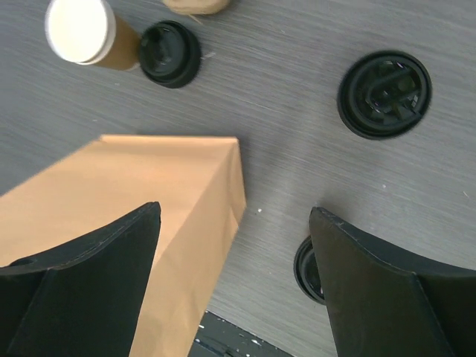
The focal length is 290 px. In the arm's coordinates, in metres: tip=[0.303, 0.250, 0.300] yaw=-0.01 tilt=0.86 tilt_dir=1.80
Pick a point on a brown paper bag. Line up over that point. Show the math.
Brown paper bag: pixel (120, 172)
Spot straight below the gripper: (289, 182)
Gap right in the image ~ -0.171 m
Gap up in the image ~ 0.016 m
Image right, in the arm's axes = (cos(yaw), sin(yaw)) = (cos(-0.01), sin(-0.01)) = (1.000, -0.010)
Image up, in the arm's axes = (-sin(yaw), cos(yaw)) = (0.010, 1.000)
Move = gap right * image right + gap up * image up = -0.171 * (1.000, -0.010) + 0.016 * (0.010, 1.000) = (-0.171, 0.018) m
Target = tip + move = (0.303, 0.250) + (-0.171, 0.018) = (0.132, 0.268) m
Length of the move = sqrt((-0.171)**2 + 0.018**2) = 0.172 m
Already lined up (within 0.02 m)? 0.172 >= 0.02, so no
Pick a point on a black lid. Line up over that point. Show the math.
Black lid: pixel (384, 97)
Spot straight below the gripper: (289, 182)
Gap right in the image ~ 0.103 m
Gap up in the image ~ 0.092 m
Image right, in the arm's axes = (cos(yaw), sin(yaw)) = (cos(-0.01), sin(-0.01)) = (1.000, -0.010)
Image up, in the arm's axes = (-sin(yaw), cos(yaw)) = (0.010, 1.000)
Move = gap right * image right + gap up * image up = 0.103 * (1.000, -0.010) + 0.092 * (0.010, 1.000) = (0.104, 0.091) m
Target = tip + move = (0.303, 0.250) + (0.104, 0.091) = (0.407, 0.341) m
Length of the move = sqrt(0.104**2 + 0.091**2) = 0.138 m
Already lined up (within 0.02 m)? 0.138 >= 0.02, so no
